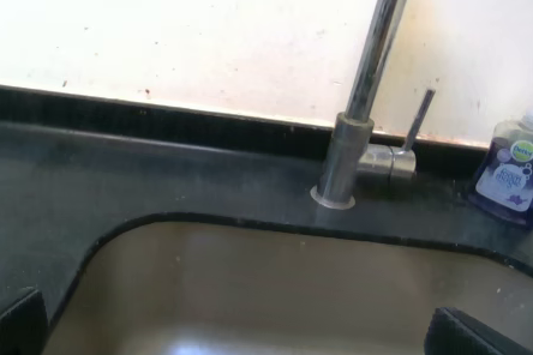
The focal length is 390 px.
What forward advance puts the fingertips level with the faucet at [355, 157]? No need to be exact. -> About 11 in, forward only.
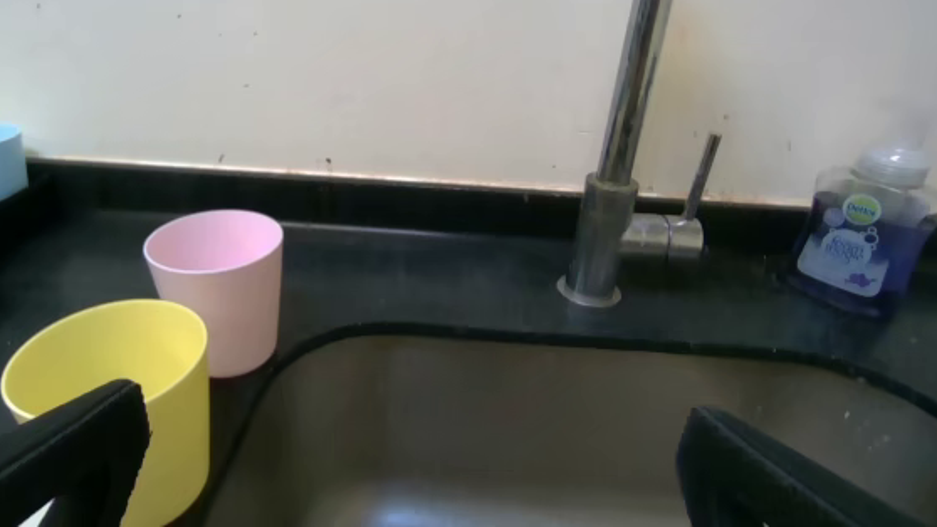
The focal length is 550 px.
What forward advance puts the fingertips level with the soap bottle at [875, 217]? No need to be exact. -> About 11 in, forward only.
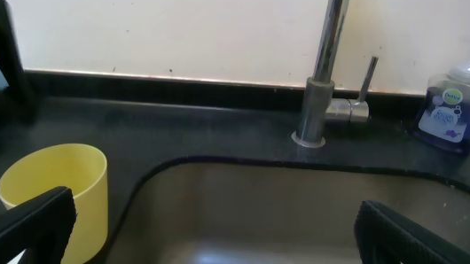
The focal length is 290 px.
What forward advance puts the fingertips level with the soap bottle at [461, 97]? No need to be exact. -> About 11 in, forward only.
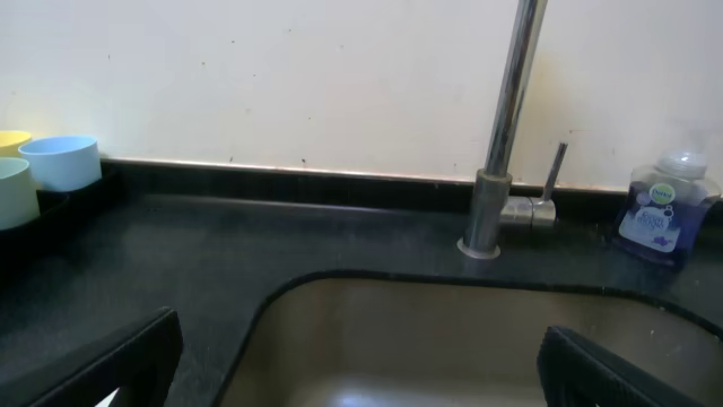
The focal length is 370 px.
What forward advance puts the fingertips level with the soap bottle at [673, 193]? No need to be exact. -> About 11 in, forward only.
